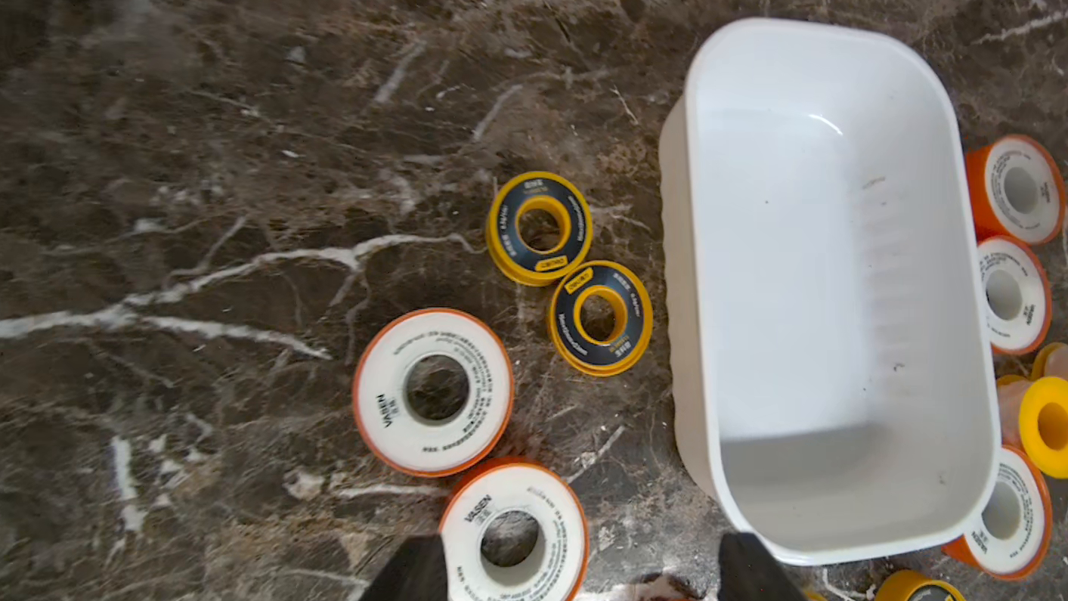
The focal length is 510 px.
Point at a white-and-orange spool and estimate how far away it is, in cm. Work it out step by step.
Location: (1015, 181)
Edges: (1010, 135), (1023, 241)
Size in pixels = sqrt((1023 - 1010)**2 + (241 - 135)**2) = 107 px
True size ~ 6.9 cm
Depth = focal length * true size / size in pixels = 510 * 6.9 / 107 = 32.9 cm
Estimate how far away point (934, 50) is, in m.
0.375
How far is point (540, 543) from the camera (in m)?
0.248
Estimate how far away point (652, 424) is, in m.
0.284
